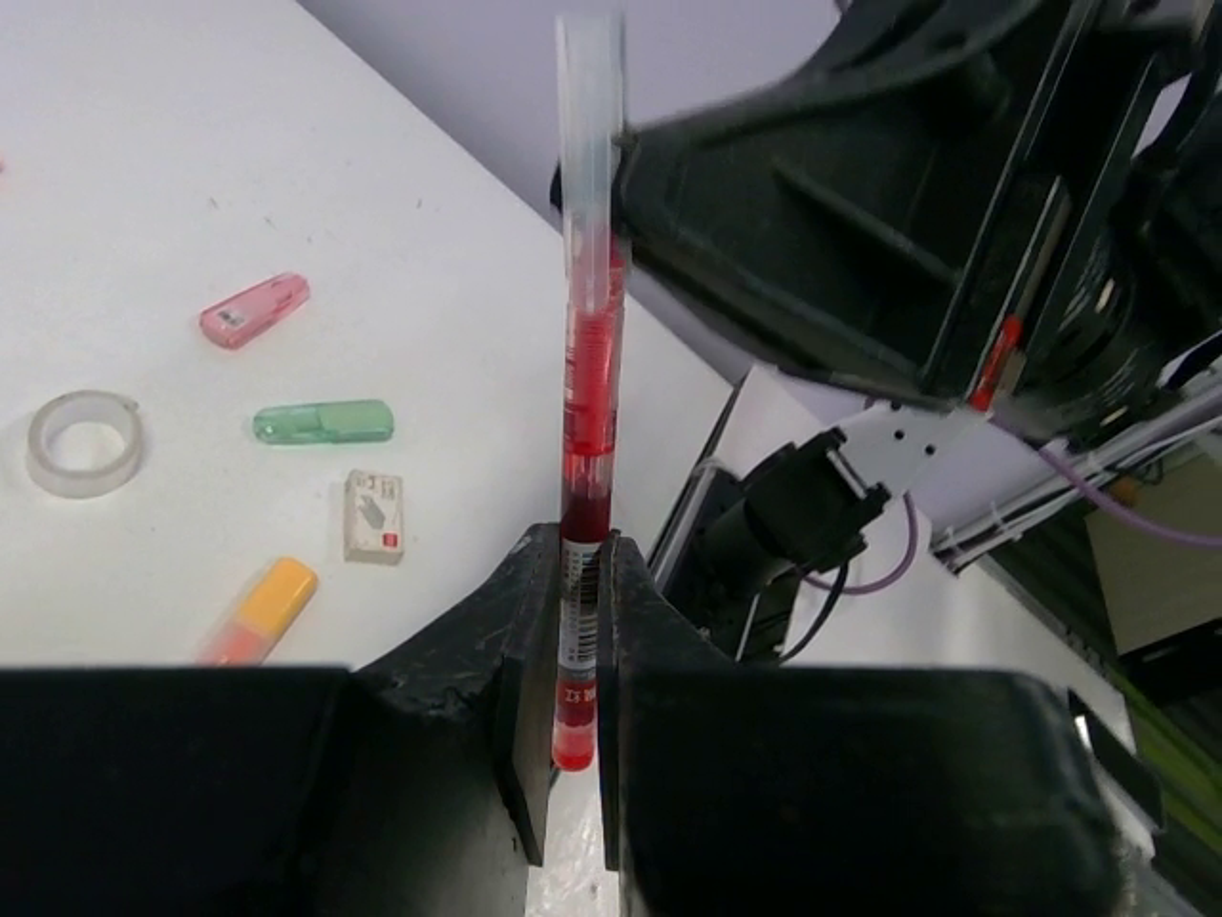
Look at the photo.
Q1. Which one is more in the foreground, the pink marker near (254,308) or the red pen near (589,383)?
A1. The red pen, I think.

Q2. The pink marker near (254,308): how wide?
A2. It's about 30 mm across.

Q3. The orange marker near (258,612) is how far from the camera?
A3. Its depth is about 367 mm.

